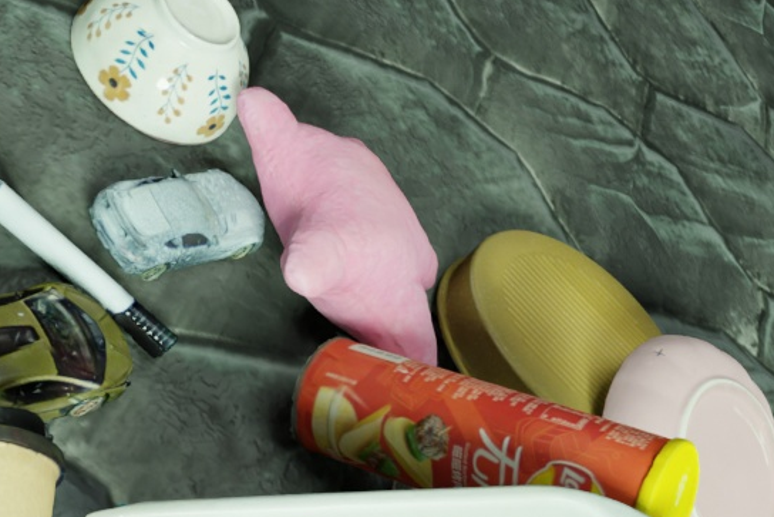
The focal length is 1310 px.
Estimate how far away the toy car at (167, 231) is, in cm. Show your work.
Edge pixels: (99, 239), (257, 201)
Actual size: about 9.4 cm
Apparent size = sqrt((257 - 99)^2 + (239 - 201)^2) = 163 px
Distance = focal length * actual size / apparent size = 1310 * 9.4 / 163 = 75.5 cm
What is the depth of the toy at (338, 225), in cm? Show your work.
Edge pixels: (245, 89), (435, 364)
Actual size: about 20.8 cm
Apparent size = sqrt((435 - 245)^2 + (364 - 89)^2) = 334 px
Distance = focal length * actual size / apparent size = 1310 * 20.8 / 334 = 81.6 cm
